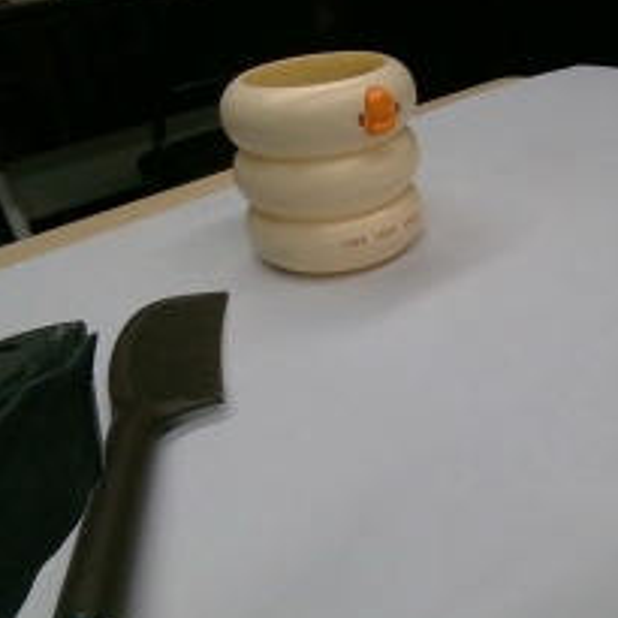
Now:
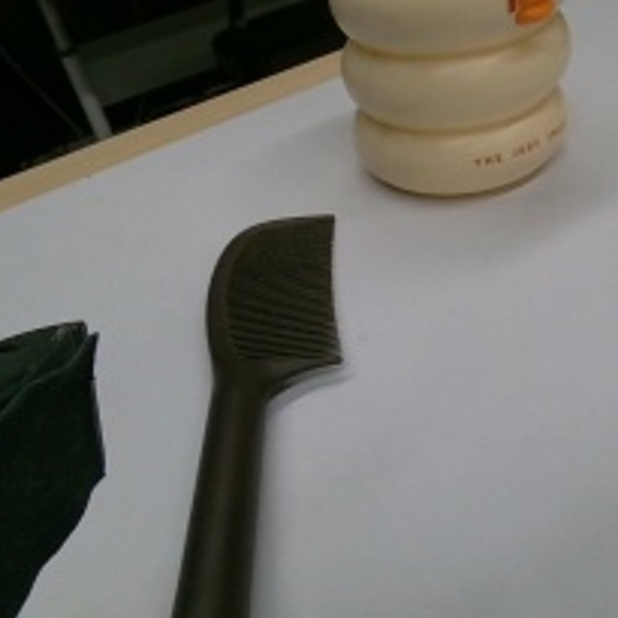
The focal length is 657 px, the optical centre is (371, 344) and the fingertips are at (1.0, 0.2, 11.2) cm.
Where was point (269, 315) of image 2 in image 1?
[165, 367]
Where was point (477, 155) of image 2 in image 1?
[346, 238]
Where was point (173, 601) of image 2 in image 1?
[62, 581]
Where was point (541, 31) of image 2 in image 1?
[390, 141]
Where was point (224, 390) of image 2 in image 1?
[121, 423]
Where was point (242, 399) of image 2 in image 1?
[135, 431]
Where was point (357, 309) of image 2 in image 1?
[241, 363]
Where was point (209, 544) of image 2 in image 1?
[97, 536]
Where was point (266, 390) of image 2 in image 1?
[157, 427]
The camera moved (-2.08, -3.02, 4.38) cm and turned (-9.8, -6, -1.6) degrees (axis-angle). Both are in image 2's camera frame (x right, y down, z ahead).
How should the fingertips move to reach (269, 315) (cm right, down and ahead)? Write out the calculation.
Match in image 1: (165, 367)
Lens distortion: small
Without the rotation = (165, 367) rotated by (9.8, 6, 1.6) degrees = (238, 250)
Disparity in y = 250 - 315 = -65 px
Pixels from centre = 250 - 344 = -94 px
Depth = (focal length × move down - pixels from centre × move ahead) / disparity = (657 × (-3.02) - (-94) × 4.38) / (-65) = (-1984.14 - (-411.72)) / (-65) = -1572.42 / (-65) = 24.2 cm
Right of the camera = (x - centre x) × depth / focal length = (269 - 371) × 24.2 / 657 = -3.8 cm
Down from the camera = (y - centre y) × depth / focal length = (315 - 344) × 24.2 / 657 = -1.1 cm
Offset = (right, down, depth) - fingertips = (-3.8, -1.1, 24.2) - (1.0, 0.2, 11.2) = (-4.8, -1.3, 13.0) cm
If I closed now, would that point be between the fingertips? no
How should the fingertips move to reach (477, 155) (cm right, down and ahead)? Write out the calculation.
Match in image 1: (346, 238)
Lens distortion: small
Without the rotation = (346, 238) rotated by (9.8, 6, 1.6) degrees = (420, 118)
Disparity in x = 420 - 477 = -57 px
Pixels from centre = 420 - 371 = 49 px
Depth = (focal length × move right - pixels from centre × move ahead) / disparity = (657 × (-2.08) - 49 × 4.38) / (-57) = (-1366.56 - 214.62) / (-57) = -1581.18 / (-57) = 27.7 cm
Right of the camera = (x - centre x) × depth / focal length = (477 - 371) × 27.7 / 657 = 4.5 cm
Down from the camera = (y - centre y) × depth / focal length = (155 - 344) × 27.7 / 657 = -8.0 cm
Offset = (right, down, depth) - fingertips = (4.5, -8.0, 27.7) - (1.0, 0.2, 11.2) = (3.5, -8.2, 16.5) cm
If I closed now, would that point be between the fingertips? no
